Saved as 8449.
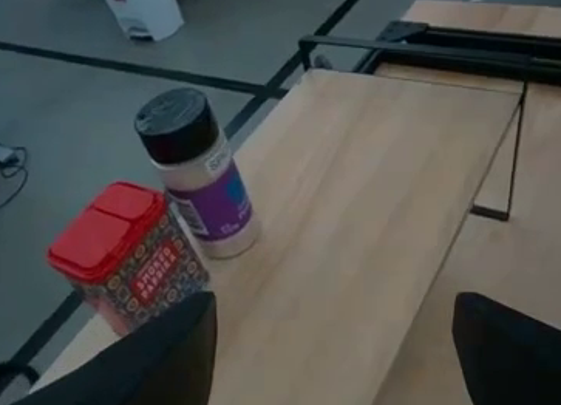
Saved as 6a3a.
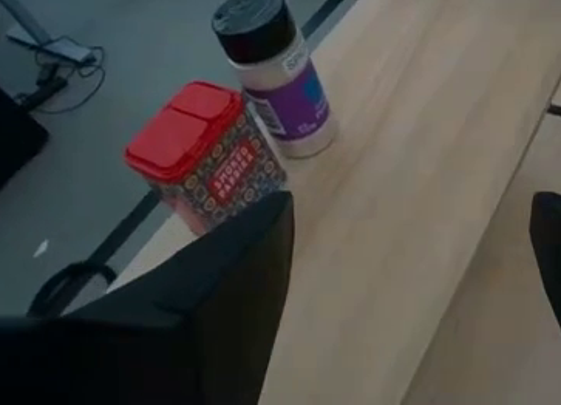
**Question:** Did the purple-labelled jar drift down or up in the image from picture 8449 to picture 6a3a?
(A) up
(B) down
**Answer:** A

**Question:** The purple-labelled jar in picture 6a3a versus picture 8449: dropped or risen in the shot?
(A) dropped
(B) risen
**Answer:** B

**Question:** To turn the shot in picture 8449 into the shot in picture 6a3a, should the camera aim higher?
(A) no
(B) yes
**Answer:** A

